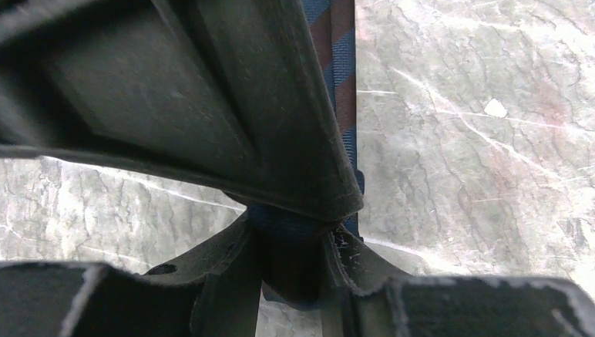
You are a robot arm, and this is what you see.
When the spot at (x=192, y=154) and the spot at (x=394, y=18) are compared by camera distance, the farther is the spot at (x=394, y=18).
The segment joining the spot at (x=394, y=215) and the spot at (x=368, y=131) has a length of 4.5cm.
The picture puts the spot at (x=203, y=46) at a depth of 7.0cm.
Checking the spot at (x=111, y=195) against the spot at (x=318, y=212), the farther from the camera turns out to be the spot at (x=111, y=195).
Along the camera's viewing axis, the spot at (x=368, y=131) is 17.1cm out.
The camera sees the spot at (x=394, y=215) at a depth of 15.9cm.
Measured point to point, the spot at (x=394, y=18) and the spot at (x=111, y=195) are 18.7cm apart.
